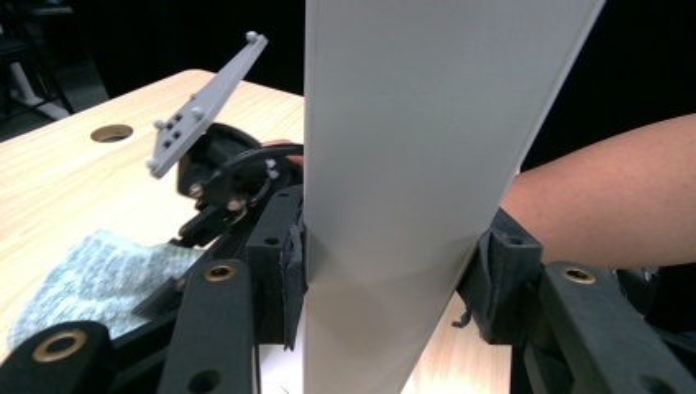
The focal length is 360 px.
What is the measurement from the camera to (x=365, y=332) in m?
0.112

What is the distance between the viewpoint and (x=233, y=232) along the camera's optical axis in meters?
0.212

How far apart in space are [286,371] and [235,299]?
0.706 feet

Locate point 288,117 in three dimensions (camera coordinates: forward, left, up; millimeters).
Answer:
(547, 92, 123)

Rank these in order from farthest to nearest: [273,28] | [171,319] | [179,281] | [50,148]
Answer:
[273,28], [50,148], [179,281], [171,319]

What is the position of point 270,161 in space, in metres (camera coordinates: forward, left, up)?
(0.201, 0.044, 0.020)

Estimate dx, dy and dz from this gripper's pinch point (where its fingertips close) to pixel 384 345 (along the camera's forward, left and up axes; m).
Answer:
(0.005, -0.003, -0.042)

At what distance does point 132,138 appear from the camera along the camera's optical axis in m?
0.461

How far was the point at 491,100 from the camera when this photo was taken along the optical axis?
0.204ft

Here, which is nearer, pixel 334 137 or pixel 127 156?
pixel 334 137

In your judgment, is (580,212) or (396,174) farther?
(580,212)

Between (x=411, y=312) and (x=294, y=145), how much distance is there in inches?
5.52

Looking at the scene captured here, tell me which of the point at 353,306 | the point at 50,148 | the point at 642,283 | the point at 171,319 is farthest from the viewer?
the point at 642,283

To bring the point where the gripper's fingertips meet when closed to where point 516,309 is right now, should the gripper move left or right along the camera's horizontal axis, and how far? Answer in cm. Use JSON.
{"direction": "right", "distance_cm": 2.8}

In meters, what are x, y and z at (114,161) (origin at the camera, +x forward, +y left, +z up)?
(0.418, 0.276, 0.042)

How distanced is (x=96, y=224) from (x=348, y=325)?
1.095 feet

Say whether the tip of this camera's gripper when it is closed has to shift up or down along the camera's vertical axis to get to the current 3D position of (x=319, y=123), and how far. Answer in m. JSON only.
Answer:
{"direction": "up", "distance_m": 0.022}

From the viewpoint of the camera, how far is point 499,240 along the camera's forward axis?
0.256ft

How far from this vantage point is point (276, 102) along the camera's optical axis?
1.913ft

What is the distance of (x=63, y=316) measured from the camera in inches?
8.96

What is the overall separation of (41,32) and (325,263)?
254.0 centimetres

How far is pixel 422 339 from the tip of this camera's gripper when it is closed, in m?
0.043

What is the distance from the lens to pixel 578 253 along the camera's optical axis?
0.238 meters

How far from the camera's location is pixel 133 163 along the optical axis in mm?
420

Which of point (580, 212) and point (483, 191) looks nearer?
point (483, 191)

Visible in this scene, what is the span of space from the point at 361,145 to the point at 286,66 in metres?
1.040

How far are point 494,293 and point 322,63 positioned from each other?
60 mm
